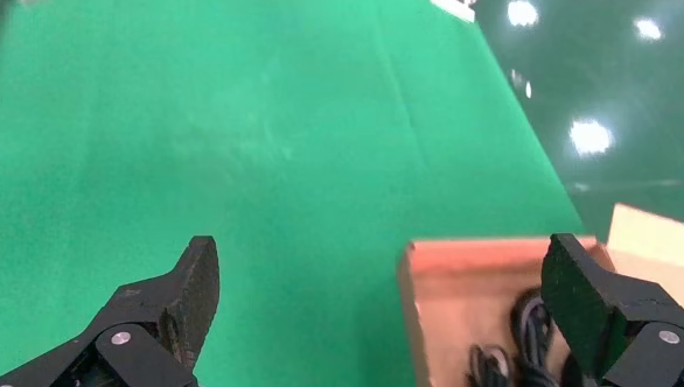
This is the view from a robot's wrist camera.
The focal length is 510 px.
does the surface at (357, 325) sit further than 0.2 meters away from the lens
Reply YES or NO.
YES
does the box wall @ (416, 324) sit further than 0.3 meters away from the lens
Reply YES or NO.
YES
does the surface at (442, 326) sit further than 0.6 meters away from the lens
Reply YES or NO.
NO
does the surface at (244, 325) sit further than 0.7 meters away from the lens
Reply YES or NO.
NO
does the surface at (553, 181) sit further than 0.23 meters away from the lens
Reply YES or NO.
YES
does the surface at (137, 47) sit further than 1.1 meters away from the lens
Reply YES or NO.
NO
